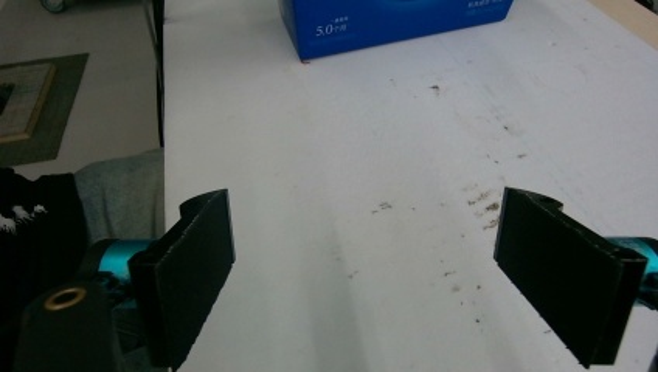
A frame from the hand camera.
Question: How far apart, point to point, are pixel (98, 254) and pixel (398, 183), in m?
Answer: about 0.225 m

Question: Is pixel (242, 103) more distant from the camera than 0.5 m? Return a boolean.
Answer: false

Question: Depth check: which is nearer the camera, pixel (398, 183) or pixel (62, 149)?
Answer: pixel (398, 183)

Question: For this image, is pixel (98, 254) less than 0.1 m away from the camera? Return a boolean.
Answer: true

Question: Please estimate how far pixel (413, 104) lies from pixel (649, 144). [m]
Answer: about 0.201 m

